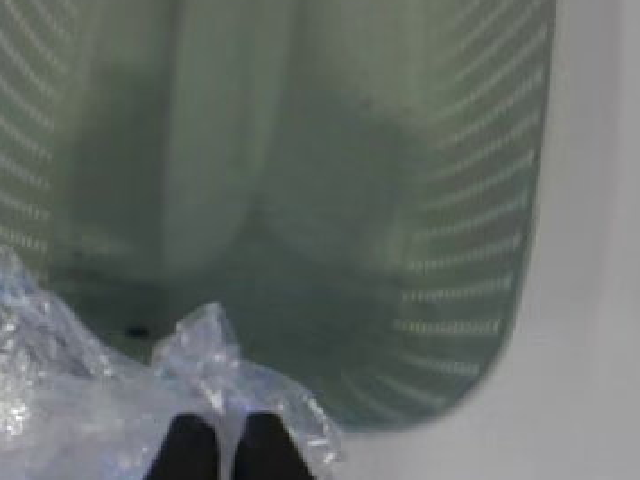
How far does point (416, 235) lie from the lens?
1.012 ft

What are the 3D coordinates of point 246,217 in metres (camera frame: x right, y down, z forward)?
(-0.026, -0.008, 0.311)

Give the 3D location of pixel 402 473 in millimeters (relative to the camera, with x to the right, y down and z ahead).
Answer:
(28, 80, 303)

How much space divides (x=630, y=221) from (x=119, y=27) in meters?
0.196

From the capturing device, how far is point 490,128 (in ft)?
0.983

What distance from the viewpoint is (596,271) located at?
32.3 centimetres

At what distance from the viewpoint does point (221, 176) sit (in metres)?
0.312

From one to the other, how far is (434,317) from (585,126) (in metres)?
0.104

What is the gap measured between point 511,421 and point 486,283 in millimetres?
83

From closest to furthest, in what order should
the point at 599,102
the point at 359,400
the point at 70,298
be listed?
the point at 359,400 → the point at 70,298 → the point at 599,102

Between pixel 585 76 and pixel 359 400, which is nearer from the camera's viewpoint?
pixel 359 400

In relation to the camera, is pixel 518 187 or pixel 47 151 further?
pixel 47 151

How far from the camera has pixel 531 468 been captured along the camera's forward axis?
1.011 ft

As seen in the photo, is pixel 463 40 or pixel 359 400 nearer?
pixel 359 400

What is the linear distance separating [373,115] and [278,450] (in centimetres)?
22.8

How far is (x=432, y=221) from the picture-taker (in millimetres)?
303

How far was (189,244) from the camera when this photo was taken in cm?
30.7

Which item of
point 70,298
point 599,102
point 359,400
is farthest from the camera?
point 599,102

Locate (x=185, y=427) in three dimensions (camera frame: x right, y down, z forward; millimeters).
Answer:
(-17, 24, 112)

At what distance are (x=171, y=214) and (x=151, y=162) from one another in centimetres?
2.0

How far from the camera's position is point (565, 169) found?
328 mm

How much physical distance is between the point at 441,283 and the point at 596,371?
73mm

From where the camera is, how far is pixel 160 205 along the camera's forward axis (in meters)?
0.308
